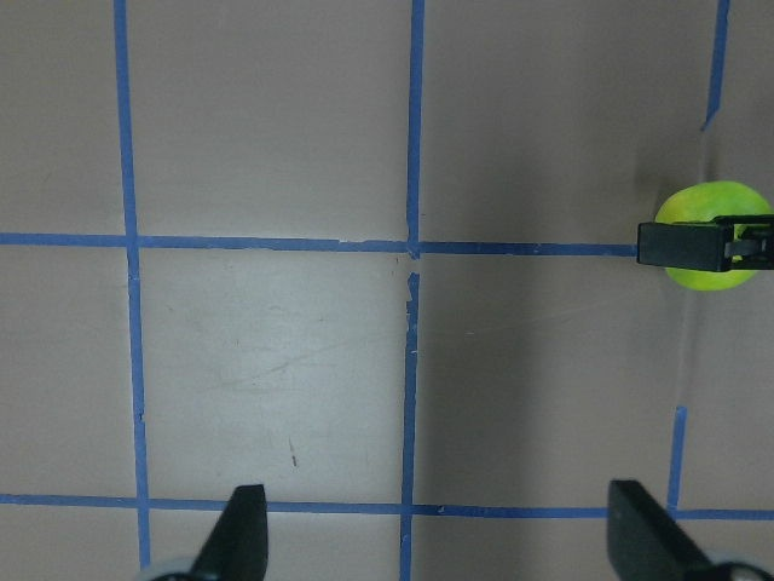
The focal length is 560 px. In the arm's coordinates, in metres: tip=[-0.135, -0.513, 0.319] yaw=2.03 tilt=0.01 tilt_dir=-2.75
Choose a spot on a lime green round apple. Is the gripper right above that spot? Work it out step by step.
Lime green round apple: at (699, 202)
Where the gripper would land: (407, 320)
Offset right in the picture ~ 0.219 m
Offset up in the picture ~ 0.094 m
Picture right, in the arm's axes = (cos(yaw), sin(yaw)) = (cos(2.03), sin(2.03)) = (-0.443, 0.896)
Picture up, in the arm's axes = (-sin(yaw), cos(yaw)) = (-0.896, -0.443)
Move = offset right * picture right + offset up * picture up = 0.219 * (-0.443, 0.896) + 0.094 * (-0.896, -0.443) = (-0.181, 0.155) m
Target = tip + move = (-0.135, -0.513) + (-0.181, 0.155) = (-0.316, -0.358) m
Length of the move = sqrt((-0.181)**2 + 0.155**2) = 0.238 m
Lined up (within 0.02 m)? 0.238 >= 0.02, so no
